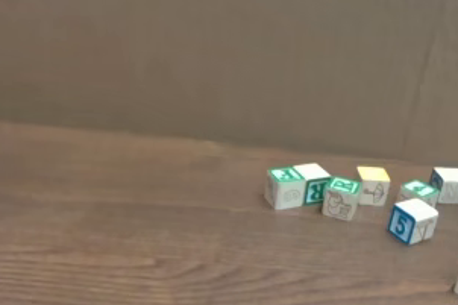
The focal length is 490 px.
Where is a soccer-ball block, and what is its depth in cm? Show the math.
Location: (343, 190)
Edge pixels: (338, 217), (344, 180)
Size in the image = sqrt((344 - 338)^2 + (217 - 180)^2) = 37 px
Physical size: about 3.7 cm
Depth = focal length * physical size / size in the image = 490 * 3.7 / 37 = 49.0 cm
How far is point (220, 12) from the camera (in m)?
0.555
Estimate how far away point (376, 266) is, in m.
0.422
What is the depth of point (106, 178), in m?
0.509
